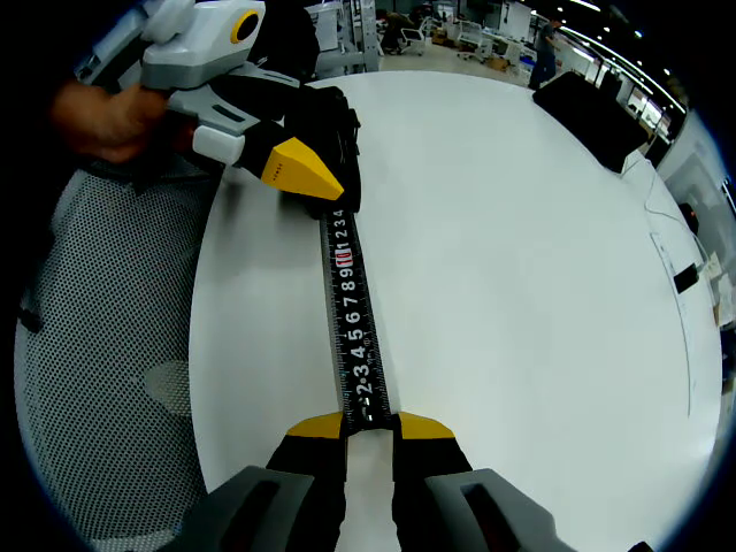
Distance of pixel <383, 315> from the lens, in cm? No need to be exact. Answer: 15 cm, roughly.
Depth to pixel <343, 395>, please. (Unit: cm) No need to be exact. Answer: Roughly 11 cm.
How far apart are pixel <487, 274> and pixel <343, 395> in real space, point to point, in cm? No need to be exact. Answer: 12 cm
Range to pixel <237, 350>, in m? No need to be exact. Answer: The camera is 0.15 m from pixel <237, 350>.
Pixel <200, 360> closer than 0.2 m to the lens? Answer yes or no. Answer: Yes
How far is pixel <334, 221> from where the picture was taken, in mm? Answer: The depth is 160 mm.
